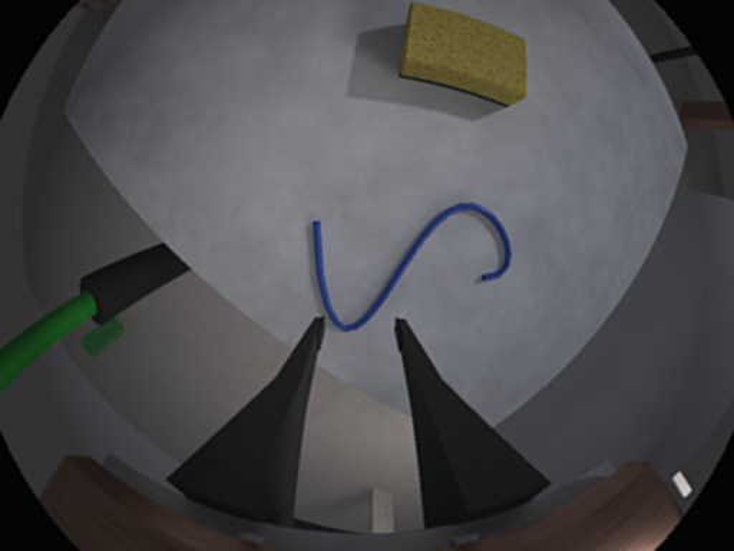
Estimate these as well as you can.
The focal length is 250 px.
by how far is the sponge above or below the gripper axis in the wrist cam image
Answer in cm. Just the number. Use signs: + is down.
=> -17.8
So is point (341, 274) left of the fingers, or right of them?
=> left
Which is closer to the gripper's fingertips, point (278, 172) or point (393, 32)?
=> point (278, 172)
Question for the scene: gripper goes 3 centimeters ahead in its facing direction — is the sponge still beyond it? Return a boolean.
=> True
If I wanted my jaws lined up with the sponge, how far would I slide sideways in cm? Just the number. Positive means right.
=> 7.7
